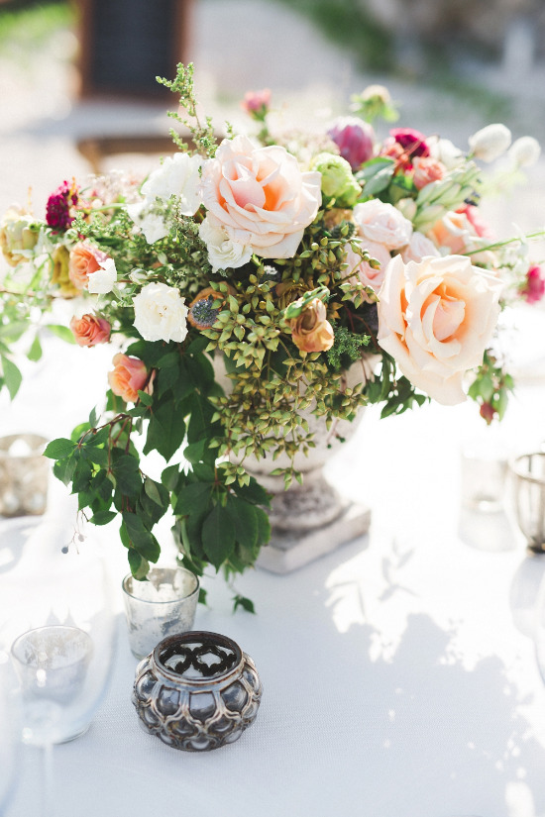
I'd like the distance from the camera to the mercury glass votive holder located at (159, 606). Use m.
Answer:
Approximately 0.97 m.
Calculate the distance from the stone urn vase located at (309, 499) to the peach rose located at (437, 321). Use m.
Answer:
Roughly 0.28 m in a straight line.
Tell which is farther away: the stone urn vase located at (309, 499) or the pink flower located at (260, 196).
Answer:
It would be the stone urn vase.
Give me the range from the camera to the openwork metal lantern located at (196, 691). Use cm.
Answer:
Looks like 88 cm.
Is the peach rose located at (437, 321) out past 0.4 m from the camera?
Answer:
yes
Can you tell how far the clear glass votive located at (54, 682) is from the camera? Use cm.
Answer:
Maybe 83 cm.
